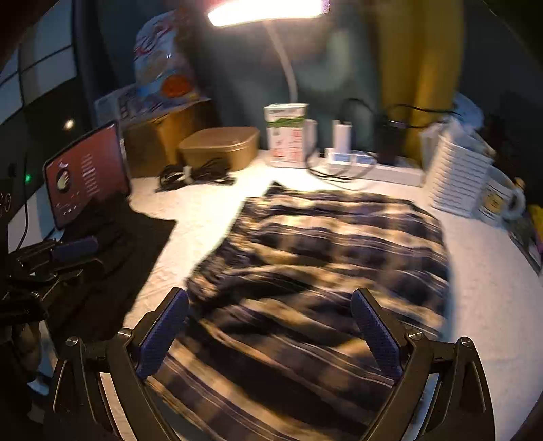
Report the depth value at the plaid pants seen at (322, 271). Roughly 15.5 centimeters.
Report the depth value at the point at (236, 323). Roughly 14.7 centimeters.
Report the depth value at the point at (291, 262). Roughly 17.2 centimeters.
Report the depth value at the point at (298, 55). Roughly 24.8 centimeters.
